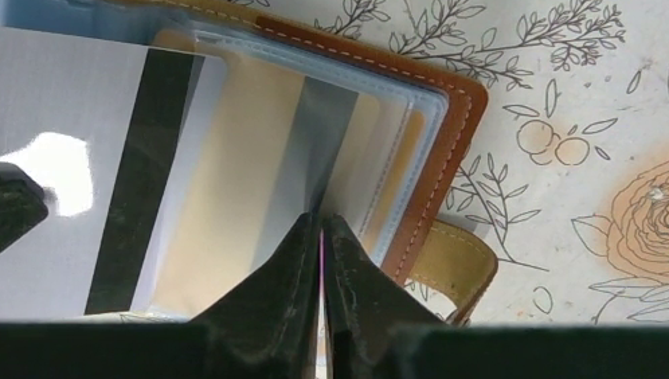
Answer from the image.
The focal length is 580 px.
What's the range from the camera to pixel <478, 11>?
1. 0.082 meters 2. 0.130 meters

2. 0.130 meters

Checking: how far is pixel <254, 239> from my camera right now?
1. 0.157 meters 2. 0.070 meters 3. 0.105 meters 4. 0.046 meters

1. 0.157 meters

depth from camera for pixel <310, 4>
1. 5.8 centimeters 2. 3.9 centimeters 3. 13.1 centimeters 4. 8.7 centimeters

3. 13.1 centimeters

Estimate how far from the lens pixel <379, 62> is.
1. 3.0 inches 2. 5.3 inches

2. 5.3 inches

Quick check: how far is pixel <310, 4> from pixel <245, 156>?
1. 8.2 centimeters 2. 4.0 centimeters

2. 4.0 centimeters

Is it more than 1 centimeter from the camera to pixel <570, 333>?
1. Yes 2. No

1. Yes

